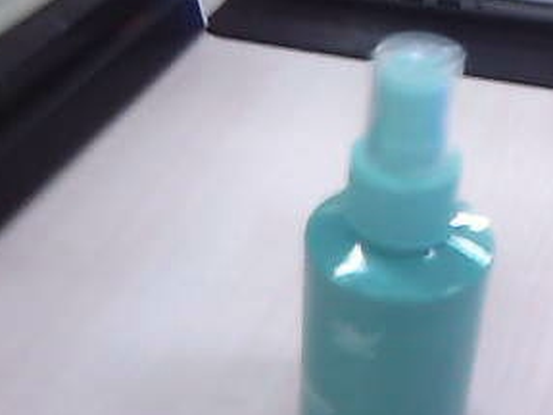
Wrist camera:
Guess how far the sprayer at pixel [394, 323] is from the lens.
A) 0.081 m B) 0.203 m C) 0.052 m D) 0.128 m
B) 0.203 m
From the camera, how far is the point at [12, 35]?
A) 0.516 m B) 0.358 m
B) 0.358 m
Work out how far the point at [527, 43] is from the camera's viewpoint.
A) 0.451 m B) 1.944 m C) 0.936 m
A) 0.451 m
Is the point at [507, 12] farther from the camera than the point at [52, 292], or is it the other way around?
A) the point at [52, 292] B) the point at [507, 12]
B) the point at [507, 12]
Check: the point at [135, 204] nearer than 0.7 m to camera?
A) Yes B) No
A) Yes
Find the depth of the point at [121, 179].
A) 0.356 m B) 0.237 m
A) 0.356 m
